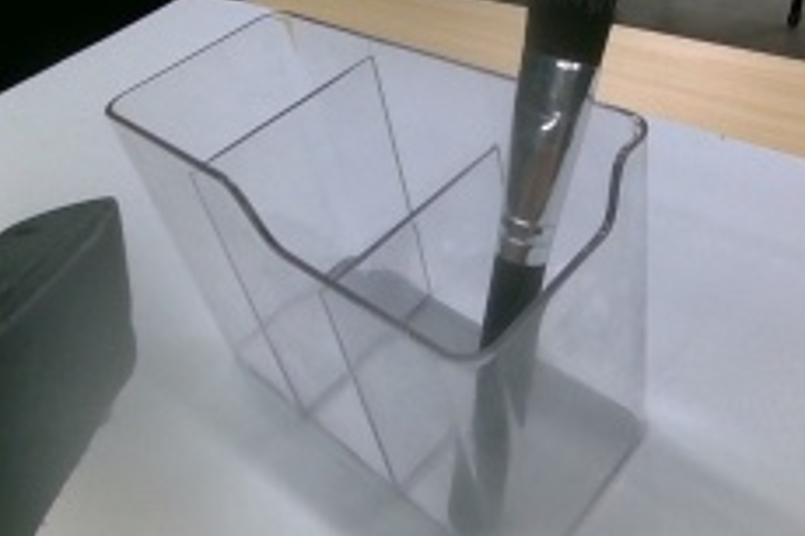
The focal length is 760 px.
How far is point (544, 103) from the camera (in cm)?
15.5
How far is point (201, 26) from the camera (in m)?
0.485
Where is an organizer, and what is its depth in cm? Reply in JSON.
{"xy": [313, 141], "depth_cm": 19.8}
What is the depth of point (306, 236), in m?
0.215
